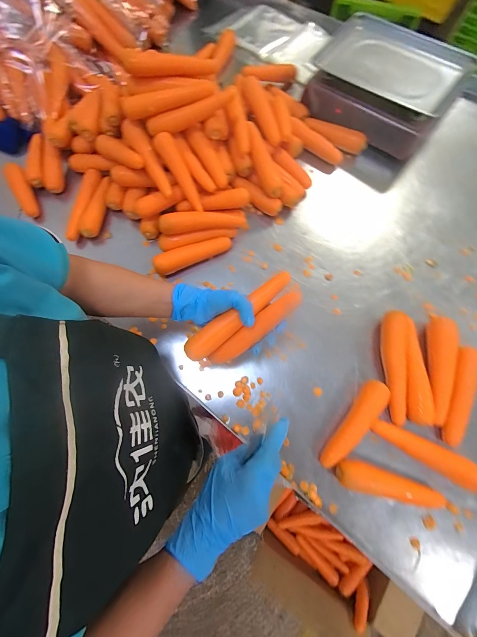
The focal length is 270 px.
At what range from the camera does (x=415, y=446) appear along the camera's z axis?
1.623 feet

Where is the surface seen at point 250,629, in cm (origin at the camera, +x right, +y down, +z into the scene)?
(4.0, 113.0, 110.4)

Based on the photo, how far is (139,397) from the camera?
13.74 inches

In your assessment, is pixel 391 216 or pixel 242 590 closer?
pixel 391 216

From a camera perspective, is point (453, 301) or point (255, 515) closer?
point (255, 515)

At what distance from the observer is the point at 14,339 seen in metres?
0.199

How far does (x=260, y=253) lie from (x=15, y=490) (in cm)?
54.0

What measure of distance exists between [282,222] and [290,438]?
458 mm

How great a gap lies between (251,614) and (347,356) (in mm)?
1183

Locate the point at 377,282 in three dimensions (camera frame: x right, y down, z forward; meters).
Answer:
(0.302, -0.086, 0.600)

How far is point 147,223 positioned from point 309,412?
1.670ft

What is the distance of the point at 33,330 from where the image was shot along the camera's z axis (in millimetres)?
213

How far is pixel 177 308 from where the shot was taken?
418mm

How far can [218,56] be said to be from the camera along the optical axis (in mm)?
755

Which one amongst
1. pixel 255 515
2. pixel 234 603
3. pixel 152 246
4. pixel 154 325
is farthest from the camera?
pixel 234 603

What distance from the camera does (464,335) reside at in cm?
56.8

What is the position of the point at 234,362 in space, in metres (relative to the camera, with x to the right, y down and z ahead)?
(-0.009, 0.081, 0.549)

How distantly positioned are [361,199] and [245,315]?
48.8cm

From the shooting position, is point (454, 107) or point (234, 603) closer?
point (454, 107)

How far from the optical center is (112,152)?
56.8 cm

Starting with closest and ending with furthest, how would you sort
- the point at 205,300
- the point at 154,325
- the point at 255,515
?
1. the point at 255,515
2. the point at 205,300
3. the point at 154,325

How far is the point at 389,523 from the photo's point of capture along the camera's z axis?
486 millimetres

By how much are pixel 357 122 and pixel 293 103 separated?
16.9cm
